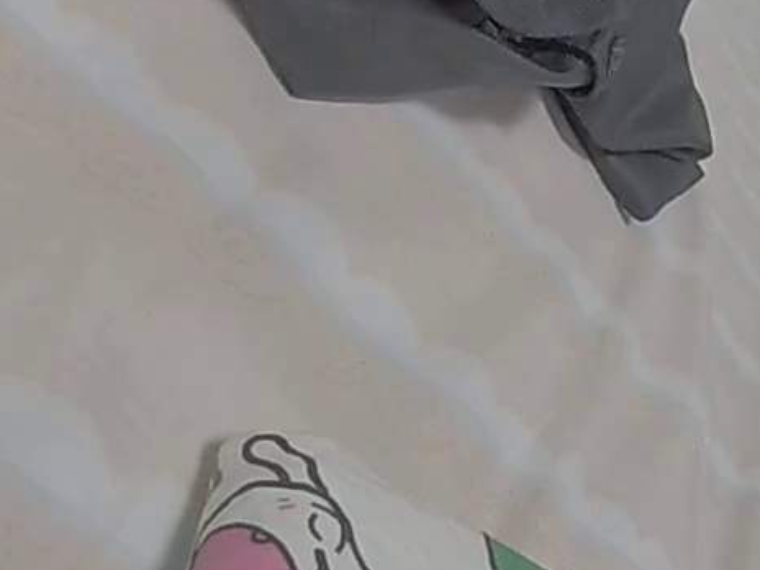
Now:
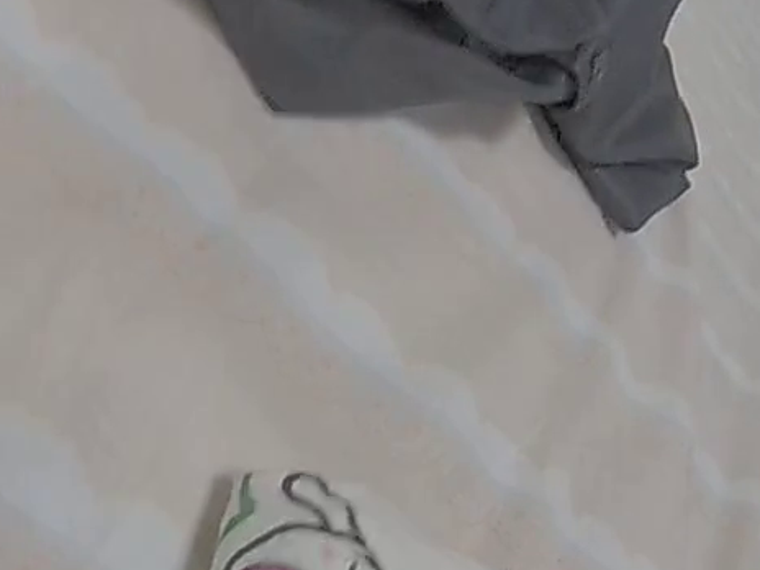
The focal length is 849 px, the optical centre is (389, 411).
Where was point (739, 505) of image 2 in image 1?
[749, 494]
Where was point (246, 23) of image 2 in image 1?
[265, 4]
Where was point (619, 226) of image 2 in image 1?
[633, 213]
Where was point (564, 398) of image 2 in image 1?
[577, 384]
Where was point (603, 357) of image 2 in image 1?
[616, 344]
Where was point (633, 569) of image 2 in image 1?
[644, 556]
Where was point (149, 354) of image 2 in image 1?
[168, 332]
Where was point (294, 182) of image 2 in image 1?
[311, 163]
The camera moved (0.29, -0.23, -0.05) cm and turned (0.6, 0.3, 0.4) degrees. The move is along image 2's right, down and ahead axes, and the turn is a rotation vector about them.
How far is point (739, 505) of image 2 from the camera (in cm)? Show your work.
In image 1: (749, 494)
Lens distortion: too large to triangulate
Estimated depth ≈ 36.2 cm
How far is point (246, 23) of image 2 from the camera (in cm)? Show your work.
In image 1: (265, 4)
Lens distortion: too large to triangulate
Estimated depth ≈ 19.2 cm
